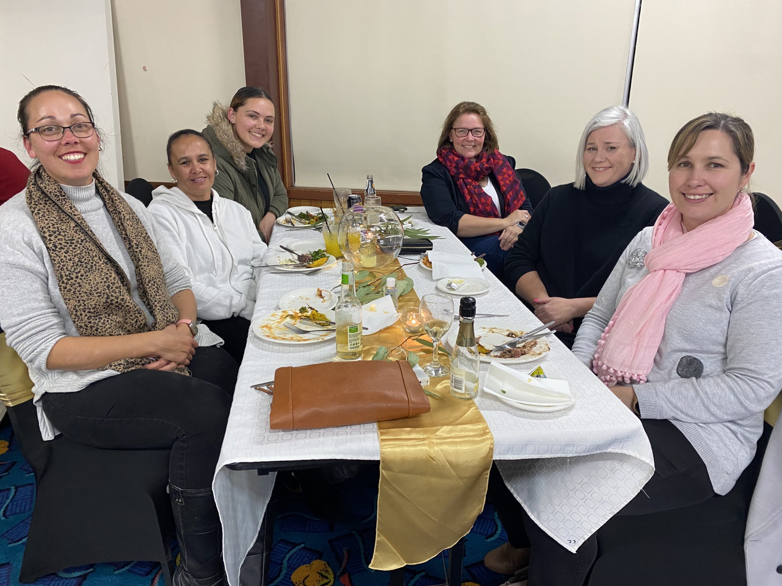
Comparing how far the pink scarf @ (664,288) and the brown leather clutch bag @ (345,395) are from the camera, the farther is the pink scarf.
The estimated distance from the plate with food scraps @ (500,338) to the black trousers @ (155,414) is 84 cm.
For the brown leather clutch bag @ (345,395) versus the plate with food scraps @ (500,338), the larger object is the brown leather clutch bag.
